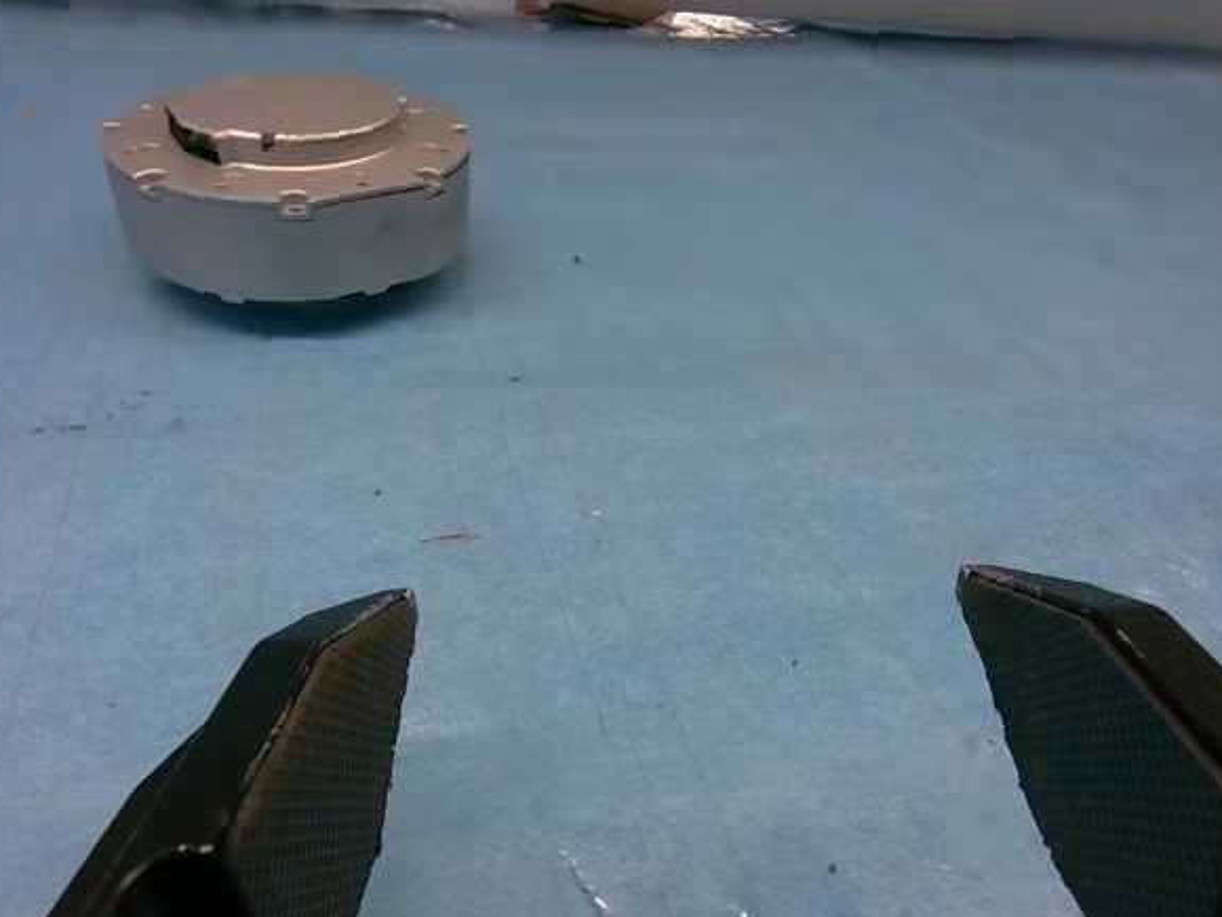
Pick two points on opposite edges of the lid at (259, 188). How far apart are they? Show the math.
Actual span ≈ 9.7 cm
Endpoints: (112, 188), (468, 188)
Span in pixels = 468 − 112 = 356 px
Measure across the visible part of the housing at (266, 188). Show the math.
Actual span ≈ 9.7 cm
Endpoints: (112, 188), (468, 188)
Span in pixels = 468 − 112 = 356 px
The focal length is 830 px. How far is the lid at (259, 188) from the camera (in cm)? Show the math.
Distance = focal length × actual span / span in pixels = 830 × 9.7 / 356 = 22.6 cm
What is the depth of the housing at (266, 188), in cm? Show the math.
Distance = focal length × actual span / span in pixels = 830 × 9.7 / 356 = 22.6 cm
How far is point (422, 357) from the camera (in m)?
0.236
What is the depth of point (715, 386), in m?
0.243
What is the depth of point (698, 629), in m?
0.177
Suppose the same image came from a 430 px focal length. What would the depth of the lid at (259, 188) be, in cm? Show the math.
Distance = focal length × actual span / span in pixels = 430 × 9.7 / 356 = 11.7 cm
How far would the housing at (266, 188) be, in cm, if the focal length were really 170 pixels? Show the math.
Distance = focal length × actual span / span in pixels = 170 × 9.7 / 356 = 4.6 cm
